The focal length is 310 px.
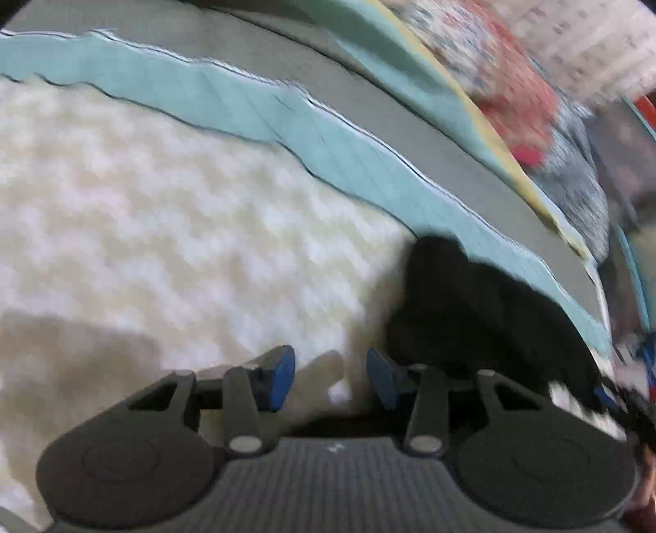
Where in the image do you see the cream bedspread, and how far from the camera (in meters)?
(164,213), 0.134 meters

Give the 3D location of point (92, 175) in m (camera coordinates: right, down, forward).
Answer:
(-0.129, -0.056, 0.116)

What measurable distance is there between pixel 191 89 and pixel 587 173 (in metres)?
0.819

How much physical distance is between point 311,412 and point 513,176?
0.442 metres

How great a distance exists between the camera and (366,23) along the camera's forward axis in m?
0.253

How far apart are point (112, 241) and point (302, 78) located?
214 mm

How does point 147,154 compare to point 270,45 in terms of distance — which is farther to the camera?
point 270,45

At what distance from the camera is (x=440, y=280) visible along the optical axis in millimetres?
184

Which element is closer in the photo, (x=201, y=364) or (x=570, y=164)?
(x=201, y=364)

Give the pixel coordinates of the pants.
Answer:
(484,312)

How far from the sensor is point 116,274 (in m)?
0.110

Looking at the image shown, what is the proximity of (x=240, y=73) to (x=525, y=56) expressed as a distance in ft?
1.559

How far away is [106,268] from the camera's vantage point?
4.26 inches

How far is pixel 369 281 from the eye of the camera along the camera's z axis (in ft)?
0.626

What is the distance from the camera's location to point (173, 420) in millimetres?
62

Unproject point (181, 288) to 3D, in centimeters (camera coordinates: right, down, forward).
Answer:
(-7.0, 0.3, 12.6)

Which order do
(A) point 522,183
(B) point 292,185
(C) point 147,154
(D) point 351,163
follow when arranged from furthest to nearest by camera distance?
(A) point 522,183 → (D) point 351,163 → (B) point 292,185 → (C) point 147,154

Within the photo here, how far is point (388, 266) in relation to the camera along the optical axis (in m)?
0.205

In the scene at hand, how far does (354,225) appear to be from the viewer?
0.203 metres
